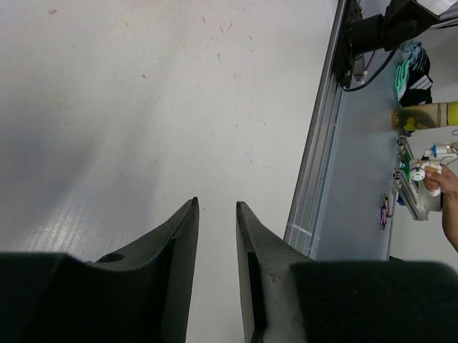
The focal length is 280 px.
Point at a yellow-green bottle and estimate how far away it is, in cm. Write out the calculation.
Pixel: (412, 118)
Edges: (423, 105), (426, 128)
Span in the image = sqrt((426 - 423)^2 + (128 - 105)^2) = 23 px
True span: about 6.7 cm
Depth = focal length * true span / span in the image = 280 * 6.7 / 23 = 81.6 cm
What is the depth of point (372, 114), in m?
0.702
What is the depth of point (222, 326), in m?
0.320
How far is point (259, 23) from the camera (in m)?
0.364
